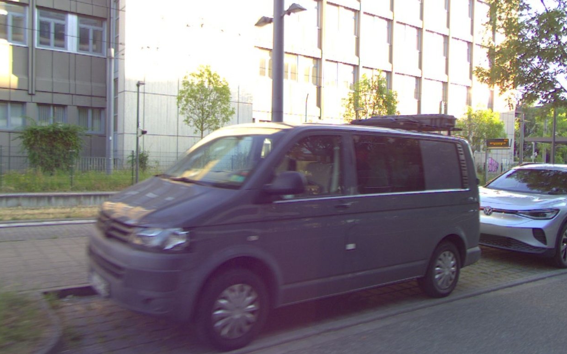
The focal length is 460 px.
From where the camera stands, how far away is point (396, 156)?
5142mm

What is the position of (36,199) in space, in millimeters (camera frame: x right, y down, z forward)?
(-8420, 736, 14906)

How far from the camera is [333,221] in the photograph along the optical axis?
14.2 ft

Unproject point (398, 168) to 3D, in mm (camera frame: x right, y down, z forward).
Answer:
(1202, -90, 4956)

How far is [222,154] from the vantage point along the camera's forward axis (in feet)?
14.2

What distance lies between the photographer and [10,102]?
24036mm

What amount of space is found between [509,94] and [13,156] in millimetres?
23746

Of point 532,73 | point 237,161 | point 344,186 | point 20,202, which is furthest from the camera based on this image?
point 20,202

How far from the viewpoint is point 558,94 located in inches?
463

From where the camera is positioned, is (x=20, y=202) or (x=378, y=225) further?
(x=20, y=202)

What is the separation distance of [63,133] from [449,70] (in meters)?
39.6

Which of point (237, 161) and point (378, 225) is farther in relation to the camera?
point (378, 225)

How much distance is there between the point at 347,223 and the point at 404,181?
100 centimetres

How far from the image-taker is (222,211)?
3.63 metres

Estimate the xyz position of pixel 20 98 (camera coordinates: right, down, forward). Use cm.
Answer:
(-1455, -418, 2402)

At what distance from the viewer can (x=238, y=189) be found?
3.77 m

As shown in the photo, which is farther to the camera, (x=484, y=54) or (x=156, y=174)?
(x=484, y=54)

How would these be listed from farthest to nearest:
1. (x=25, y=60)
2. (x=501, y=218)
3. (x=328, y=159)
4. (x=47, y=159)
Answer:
(x=25, y=60), (x=47, y=159), (x=501, y=218), (x=328, y=159)

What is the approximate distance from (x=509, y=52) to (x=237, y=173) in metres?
9.97

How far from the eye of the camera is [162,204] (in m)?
3.68

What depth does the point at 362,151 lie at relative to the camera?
15.8ft

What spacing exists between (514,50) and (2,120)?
24.6 metres

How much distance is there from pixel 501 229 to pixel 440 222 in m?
2.94
